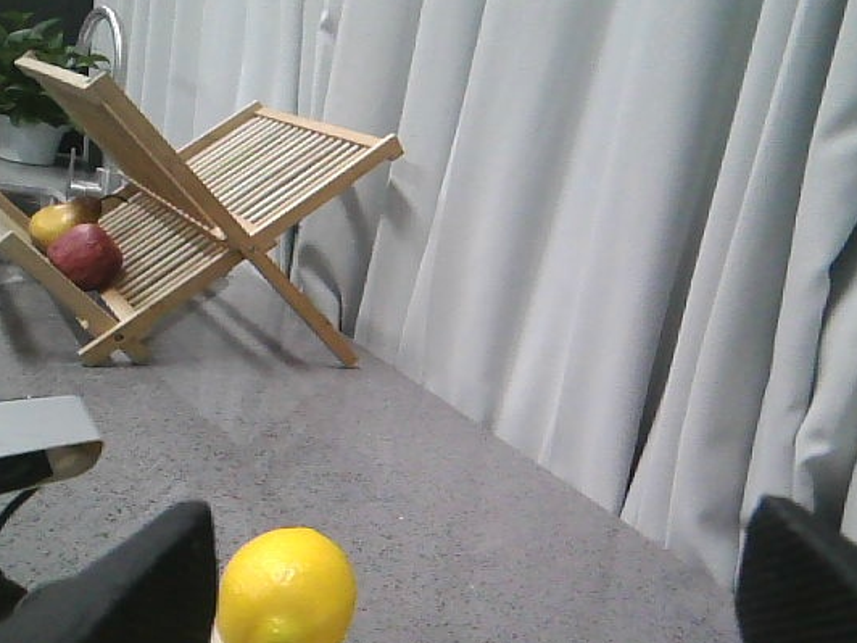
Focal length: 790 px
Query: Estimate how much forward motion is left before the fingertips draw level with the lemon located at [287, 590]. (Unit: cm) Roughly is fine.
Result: around 19 cm
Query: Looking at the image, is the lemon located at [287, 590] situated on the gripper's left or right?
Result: left
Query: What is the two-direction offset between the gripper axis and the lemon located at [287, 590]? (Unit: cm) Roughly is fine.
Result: left 9 cm, then down 16 cm
